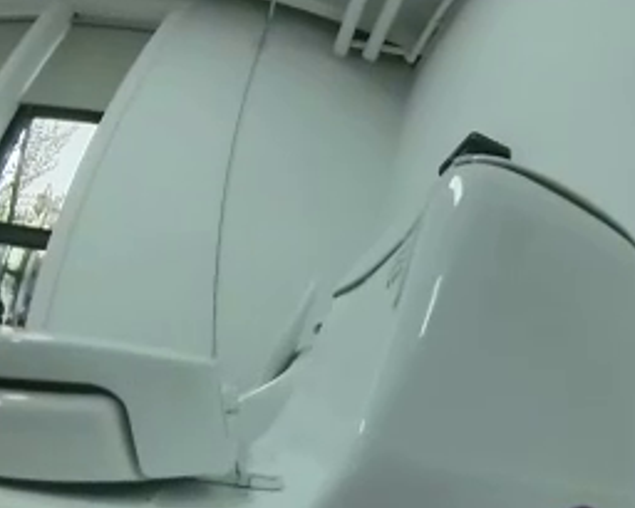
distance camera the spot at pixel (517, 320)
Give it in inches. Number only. 6.5
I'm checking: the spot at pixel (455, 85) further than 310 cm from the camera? No.
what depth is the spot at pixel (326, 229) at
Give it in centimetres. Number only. 200.7
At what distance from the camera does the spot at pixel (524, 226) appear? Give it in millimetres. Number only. 194
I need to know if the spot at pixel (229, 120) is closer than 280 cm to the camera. Yes.
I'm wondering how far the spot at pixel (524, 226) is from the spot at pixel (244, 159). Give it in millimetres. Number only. 2020
